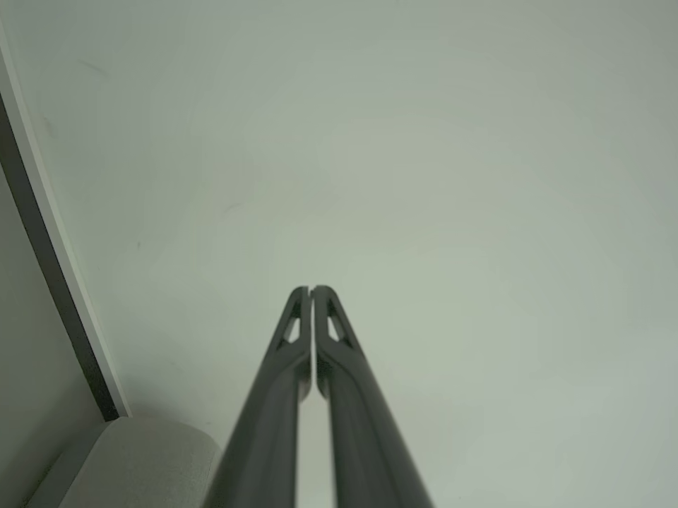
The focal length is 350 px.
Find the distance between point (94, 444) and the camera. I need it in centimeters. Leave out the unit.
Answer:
57.9
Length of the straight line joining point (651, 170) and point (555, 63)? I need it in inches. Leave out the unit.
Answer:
9.8
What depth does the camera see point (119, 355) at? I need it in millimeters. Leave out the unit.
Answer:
688
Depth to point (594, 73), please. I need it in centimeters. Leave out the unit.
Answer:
51.7
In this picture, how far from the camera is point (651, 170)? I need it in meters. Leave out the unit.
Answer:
0.581
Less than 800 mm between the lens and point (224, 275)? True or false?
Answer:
true
